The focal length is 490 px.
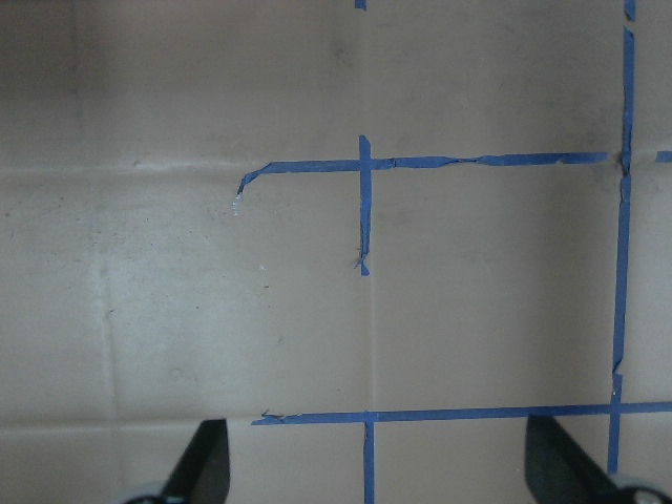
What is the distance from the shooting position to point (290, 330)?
464mm

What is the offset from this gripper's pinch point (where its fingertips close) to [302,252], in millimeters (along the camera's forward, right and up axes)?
(295, -45, 57)

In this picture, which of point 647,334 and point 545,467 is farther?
point 647,334

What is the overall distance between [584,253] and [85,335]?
18.78 inches

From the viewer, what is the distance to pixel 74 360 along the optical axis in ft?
1.532

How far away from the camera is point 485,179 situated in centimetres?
44.8

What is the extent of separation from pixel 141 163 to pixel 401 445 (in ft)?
1.196

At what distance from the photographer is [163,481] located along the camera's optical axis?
0.484m

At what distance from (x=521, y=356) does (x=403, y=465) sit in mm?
157

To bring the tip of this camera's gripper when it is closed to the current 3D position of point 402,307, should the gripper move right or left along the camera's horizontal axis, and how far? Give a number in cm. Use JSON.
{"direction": "right", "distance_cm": 4.9}

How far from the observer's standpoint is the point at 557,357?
0.469 meters

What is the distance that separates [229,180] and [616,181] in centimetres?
35.6

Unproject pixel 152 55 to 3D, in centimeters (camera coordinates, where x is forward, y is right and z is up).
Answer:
(43.2, -16.4, 17.5)

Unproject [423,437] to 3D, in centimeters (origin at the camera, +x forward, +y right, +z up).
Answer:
(47.8, 8.4, -18.2)

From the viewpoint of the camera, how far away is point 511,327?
465 millimetres

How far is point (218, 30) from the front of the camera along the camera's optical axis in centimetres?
43.0

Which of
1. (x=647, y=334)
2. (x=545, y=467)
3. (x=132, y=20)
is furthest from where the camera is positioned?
(x=647, y=334)

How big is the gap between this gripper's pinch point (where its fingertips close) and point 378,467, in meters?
0.359

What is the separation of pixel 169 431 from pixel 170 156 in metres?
0.264

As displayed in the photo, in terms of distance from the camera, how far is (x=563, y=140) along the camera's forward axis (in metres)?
0.444

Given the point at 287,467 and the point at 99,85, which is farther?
the point at 287,467

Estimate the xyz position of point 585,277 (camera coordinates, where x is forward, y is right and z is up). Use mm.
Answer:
(459, 233, -24)

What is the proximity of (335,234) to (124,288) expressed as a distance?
20.4 cm

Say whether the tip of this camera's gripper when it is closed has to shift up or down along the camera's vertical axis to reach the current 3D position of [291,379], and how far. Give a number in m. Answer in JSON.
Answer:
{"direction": "down", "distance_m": 0.065}

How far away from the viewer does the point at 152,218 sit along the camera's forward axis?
451 mm

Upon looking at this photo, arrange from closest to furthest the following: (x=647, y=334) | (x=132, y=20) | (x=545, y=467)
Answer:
(x=545, y=467)
(x=132, y=20)
(x=647, y=334)
